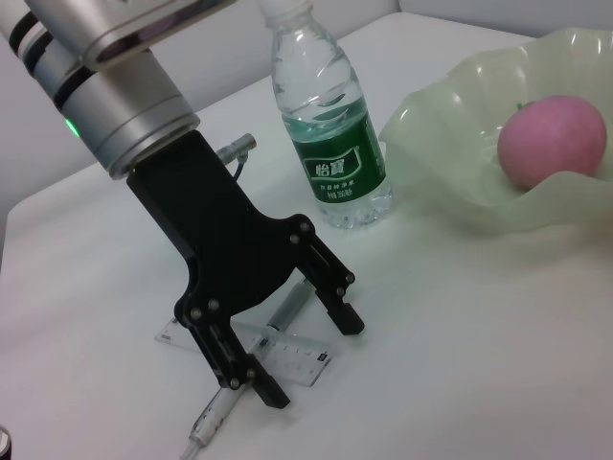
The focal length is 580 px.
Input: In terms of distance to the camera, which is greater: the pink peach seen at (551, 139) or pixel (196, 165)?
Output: the pink peach seen at (551, 139)
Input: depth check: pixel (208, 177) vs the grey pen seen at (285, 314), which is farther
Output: the grey pen seen at (285, 314)
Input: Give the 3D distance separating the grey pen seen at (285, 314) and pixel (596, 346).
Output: 182 millimetres
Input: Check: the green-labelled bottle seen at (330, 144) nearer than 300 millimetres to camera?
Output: no
